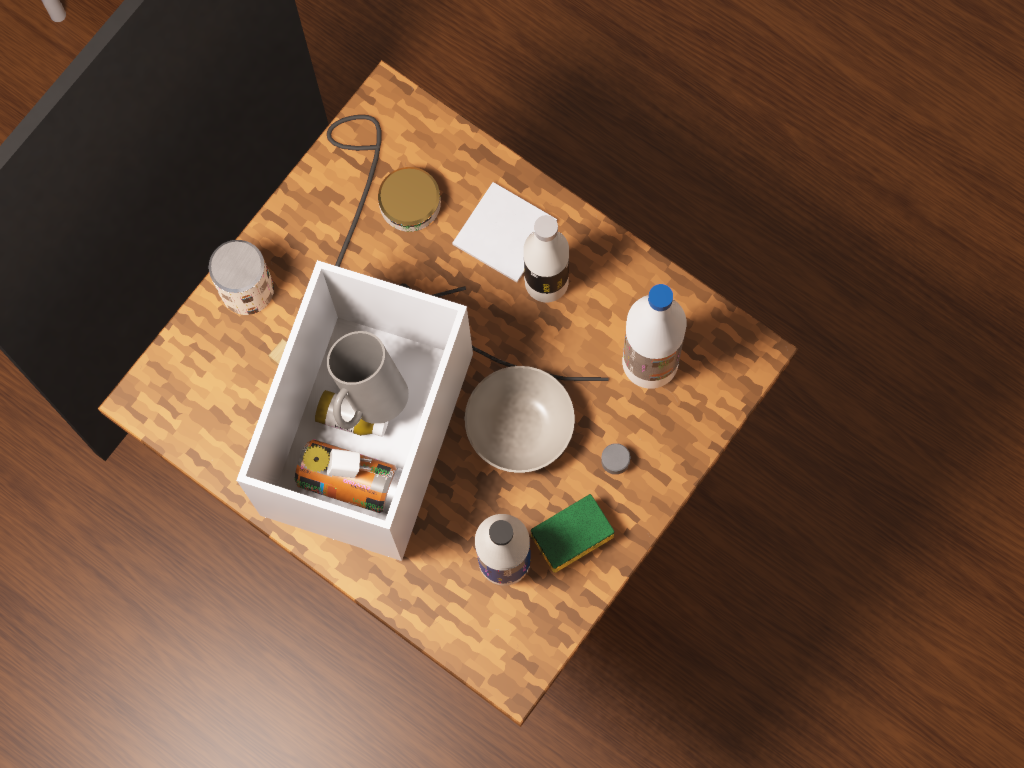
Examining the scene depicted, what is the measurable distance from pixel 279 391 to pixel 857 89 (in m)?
1.509

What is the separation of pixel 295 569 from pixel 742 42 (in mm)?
1219

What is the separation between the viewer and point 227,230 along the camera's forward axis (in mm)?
3470

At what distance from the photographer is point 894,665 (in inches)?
139.43

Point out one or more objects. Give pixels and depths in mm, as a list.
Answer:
- bottle (503, 549): 2693 mm
- can (409, 199): 2953 mm

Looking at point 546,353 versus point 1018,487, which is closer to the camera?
point 546,353

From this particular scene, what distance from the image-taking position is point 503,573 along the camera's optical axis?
275.9cm

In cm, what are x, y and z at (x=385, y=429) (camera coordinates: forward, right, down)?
(289.1, -17.0, 6.1)

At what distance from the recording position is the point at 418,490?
2.807 meters

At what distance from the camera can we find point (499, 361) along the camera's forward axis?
2.923 m

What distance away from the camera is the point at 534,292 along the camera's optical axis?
2.921 metres

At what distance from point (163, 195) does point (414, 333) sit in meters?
0.494

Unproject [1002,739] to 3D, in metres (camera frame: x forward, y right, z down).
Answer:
(3.507, 0.798, 0.578)

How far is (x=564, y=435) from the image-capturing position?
2871 mm

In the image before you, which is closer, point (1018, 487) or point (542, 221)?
point (542, 221)

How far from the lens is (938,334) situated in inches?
145.08

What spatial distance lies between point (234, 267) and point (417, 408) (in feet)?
1.015

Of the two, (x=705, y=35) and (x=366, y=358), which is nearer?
(x=366, y=358)
